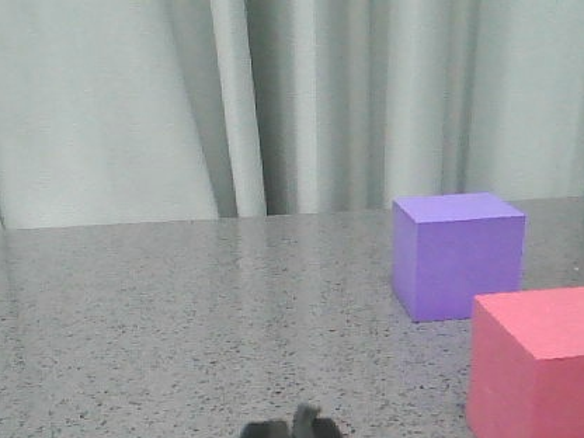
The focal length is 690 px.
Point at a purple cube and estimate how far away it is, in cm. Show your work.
Location: (456, 242)
Edges: (393, 256), (521, 256)
Apparent size = 521 - 393 = 128 px
Real size: about 7.6 cm
Depth = focal length * real size / apparent size = 690 * 7.6 / 128 = 41.0 cm
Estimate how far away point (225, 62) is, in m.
0.601
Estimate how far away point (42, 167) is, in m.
0.623
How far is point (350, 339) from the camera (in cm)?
38.1
